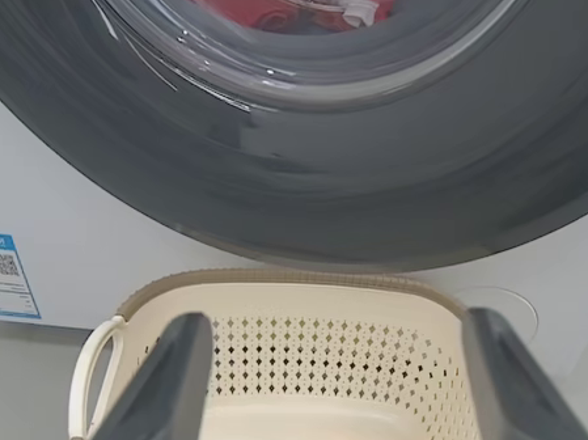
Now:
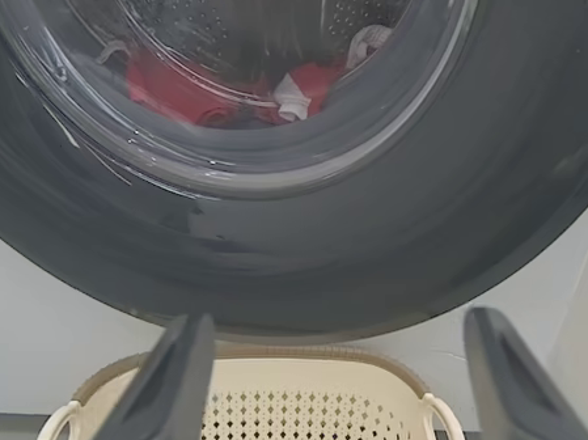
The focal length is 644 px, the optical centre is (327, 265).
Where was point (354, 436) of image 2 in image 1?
[399, 370]
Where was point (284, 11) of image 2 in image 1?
out of view
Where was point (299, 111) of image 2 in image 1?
[365, 17]
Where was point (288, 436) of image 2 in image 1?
[331, 365]
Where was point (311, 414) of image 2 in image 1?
[356, 344]
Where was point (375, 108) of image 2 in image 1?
[450, 16]
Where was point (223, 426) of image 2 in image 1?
[265, 350]
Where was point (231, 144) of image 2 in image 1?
[289, 52]
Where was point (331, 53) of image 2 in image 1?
out of view
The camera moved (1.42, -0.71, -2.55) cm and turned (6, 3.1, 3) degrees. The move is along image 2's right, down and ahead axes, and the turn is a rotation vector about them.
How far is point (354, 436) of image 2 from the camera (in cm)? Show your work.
Match in image 1: (399, 370)
Lens distortion: small
With the camera's turn undone = (399, 370) rotated by (-6, -3.1, -3) degrees = (372, 437)
Parallax in x = 372 - 354 = 18 px
Pixels from centre = 372 - 327 = 45 px
Depth = (focal length * move right - pixels from centre * move ahead) / parallax = (644 * 1.42 - 45 * (-2.55)) / 18 = (914.48 - (-114.75)) / 18 = 1029.23 / 18 = 57.2 cm
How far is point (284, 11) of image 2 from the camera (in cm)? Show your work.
Match in image 1: out of view, so can't triangulate
Depth ~ 45.0 cm
